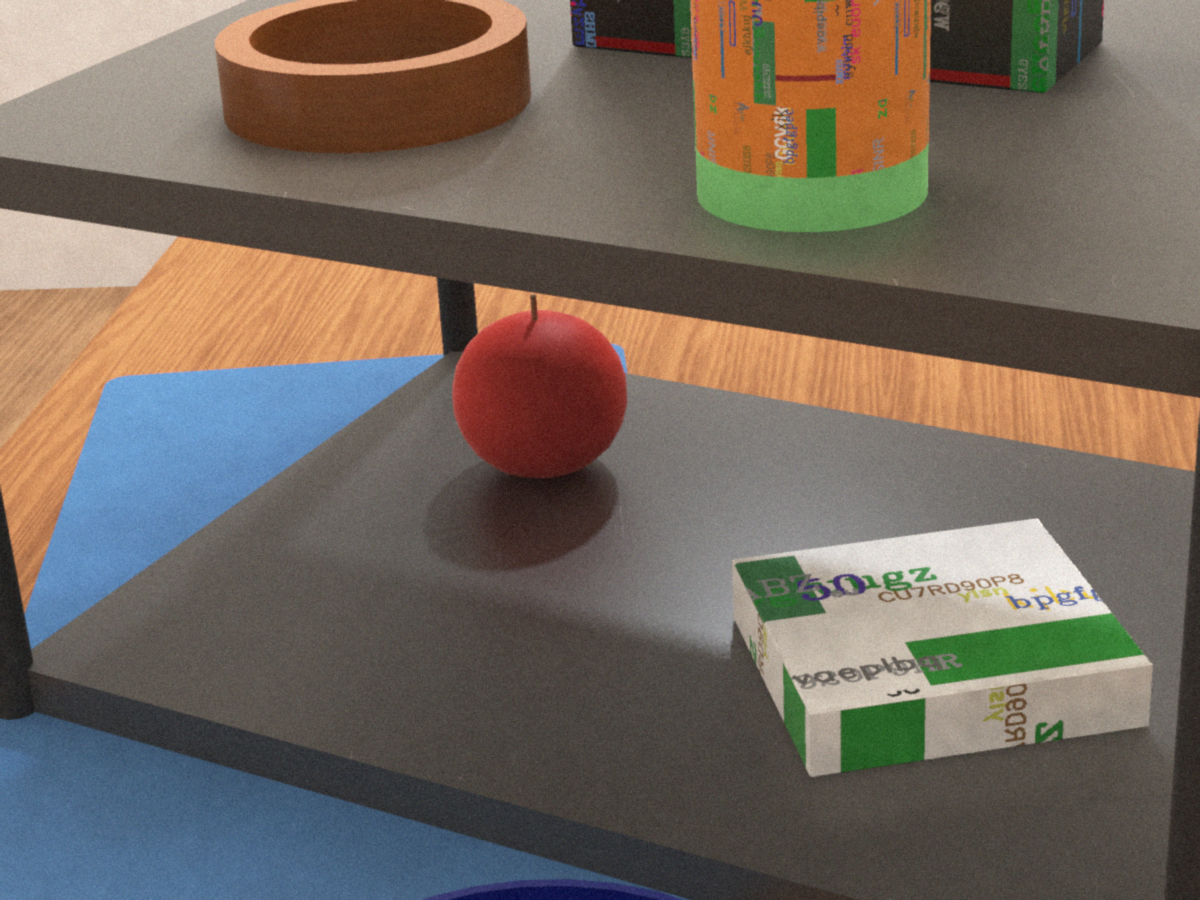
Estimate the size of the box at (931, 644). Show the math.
True span ≈ 11.6 cm
Edges: (759, 670), (1114, 617)
Apparent span = √((1114 - 759)² + (670 - 617)²) = 359 px
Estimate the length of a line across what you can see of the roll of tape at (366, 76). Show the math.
True span ≈ 9.5 cm
Edges: (219, 76), (529, 76)
Apparent span = 529 - 219 = 310 px
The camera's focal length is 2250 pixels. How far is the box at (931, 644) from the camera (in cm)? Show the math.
Distance from the camera = focal length × true span / apparent span = 2250 × 11.6 / 359 = 72.7 cm
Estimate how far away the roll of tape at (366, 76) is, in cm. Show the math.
Distance from the camera = focal length × true span / apparent span = 2250 × 9.5 / 310 = 69.0 cm
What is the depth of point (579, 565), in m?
0.83
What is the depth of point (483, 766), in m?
0.71
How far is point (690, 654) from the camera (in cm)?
76.8
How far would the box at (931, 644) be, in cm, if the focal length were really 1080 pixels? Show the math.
Distance from the camera = focal length × true span / apparent span = 1080 × 11.6 / 359 = 34.9 cm
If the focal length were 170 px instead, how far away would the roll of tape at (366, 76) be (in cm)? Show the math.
Distance from the camera = focal length × true span / apparent span = 170 × 9.5 / 310 = 5.2 cm
